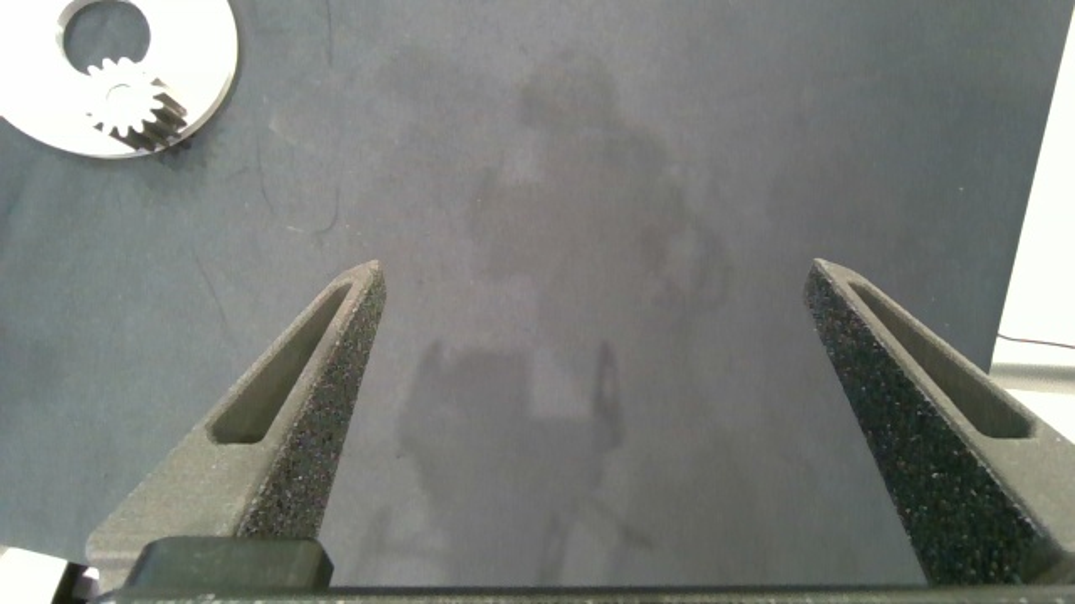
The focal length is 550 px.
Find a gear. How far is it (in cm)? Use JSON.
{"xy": [140, 116], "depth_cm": 28.1}
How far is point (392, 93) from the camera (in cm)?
33.4
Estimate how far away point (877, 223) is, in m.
0.369
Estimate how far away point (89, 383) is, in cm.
30.4
